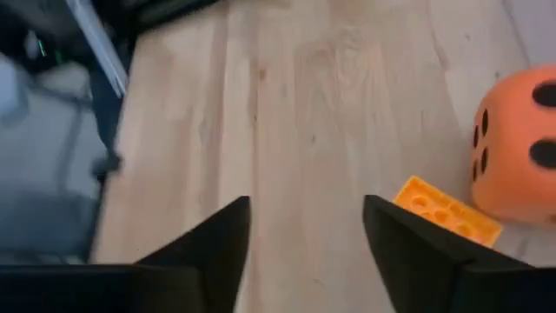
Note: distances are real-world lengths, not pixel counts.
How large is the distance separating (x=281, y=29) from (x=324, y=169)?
0.196m

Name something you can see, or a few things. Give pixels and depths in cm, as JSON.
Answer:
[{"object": "yellow block", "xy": [447, 211], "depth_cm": 19.7}, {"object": "orange die", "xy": [519, 143], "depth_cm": 14.3}]

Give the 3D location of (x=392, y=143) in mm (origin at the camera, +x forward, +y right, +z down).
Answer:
(250, 102, -13)

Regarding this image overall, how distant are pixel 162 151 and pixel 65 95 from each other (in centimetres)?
83.7

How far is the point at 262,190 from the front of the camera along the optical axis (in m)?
0.286

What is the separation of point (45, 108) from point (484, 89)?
111.0cm

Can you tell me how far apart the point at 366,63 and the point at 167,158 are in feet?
0.855

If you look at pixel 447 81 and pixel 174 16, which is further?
pixel 174 16

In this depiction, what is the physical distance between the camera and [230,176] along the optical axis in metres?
0.307

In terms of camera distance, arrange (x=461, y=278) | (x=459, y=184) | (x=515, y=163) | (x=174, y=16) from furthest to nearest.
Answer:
(x=174, y=16) → (x=459, y=184) → (x=515, y=163) → (x=461, y=278)

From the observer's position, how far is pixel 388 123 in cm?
25.7

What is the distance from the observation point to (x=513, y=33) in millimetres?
239

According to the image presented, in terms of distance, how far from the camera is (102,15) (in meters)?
0.430

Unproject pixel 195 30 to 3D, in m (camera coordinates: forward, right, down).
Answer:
(0.424, -0.125, -0.193)

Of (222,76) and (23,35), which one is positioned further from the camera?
(23,35)

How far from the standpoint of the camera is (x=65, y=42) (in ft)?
1.786

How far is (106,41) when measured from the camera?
0.423m

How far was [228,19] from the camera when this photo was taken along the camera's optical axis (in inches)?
15.76
